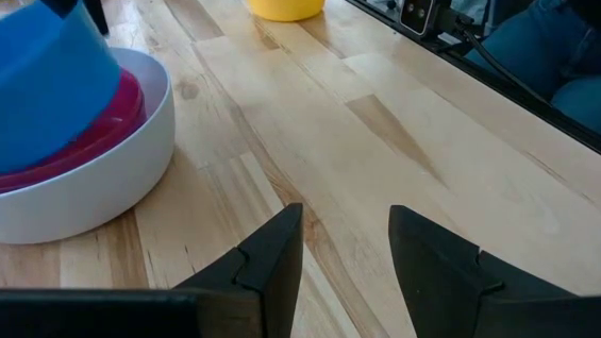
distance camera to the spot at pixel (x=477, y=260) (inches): 2.7
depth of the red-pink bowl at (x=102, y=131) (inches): 8.0
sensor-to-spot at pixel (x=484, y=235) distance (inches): 8.2
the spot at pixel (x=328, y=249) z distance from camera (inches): 8.1
